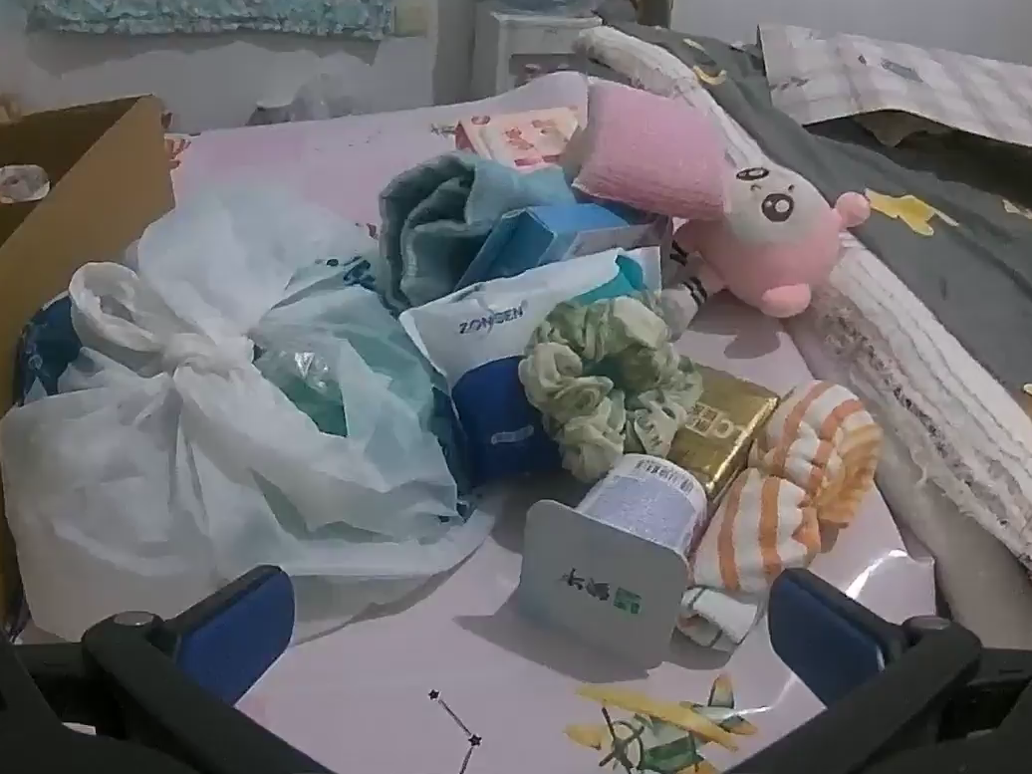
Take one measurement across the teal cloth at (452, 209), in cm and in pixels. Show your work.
Actual size ~ 4.5 cm
Opposite edges: (419, 164), (480, 245)
Size in pixels = sqrt((480 - 419)**2 + (245 - 164)**2) = 101 px
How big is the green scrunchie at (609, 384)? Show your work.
Actual size ~ 7.0 cm
Opposite edges: (567, 302), (650, 453)
Size in pixels = sqrt((650 - 567)**2 + (453 - 302)**2) = 172 px
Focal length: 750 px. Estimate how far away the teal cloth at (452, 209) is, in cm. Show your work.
Distance from the camera = focal length * actual size / size in pixels = 750 * 4.5 / 101 = 33.4 cm
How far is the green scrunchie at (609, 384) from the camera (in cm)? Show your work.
Distance from the camera = focal length * actual size / size in pixels = 750 * 7.0 / 172 = 30.5 cm
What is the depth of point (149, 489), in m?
0.250
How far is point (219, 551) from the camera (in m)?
0.253
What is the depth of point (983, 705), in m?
0.075
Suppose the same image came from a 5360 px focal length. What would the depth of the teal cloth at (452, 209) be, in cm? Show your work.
Distance from the camera = focal length * actual size / size in pixels = 5360 * 4.5 / 101 = 238.8 cm
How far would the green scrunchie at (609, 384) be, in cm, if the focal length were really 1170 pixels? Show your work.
Distance from the camera = focal length * actual size / size in pixels = 1170 * 7.0 / 172 = 47.6 cm
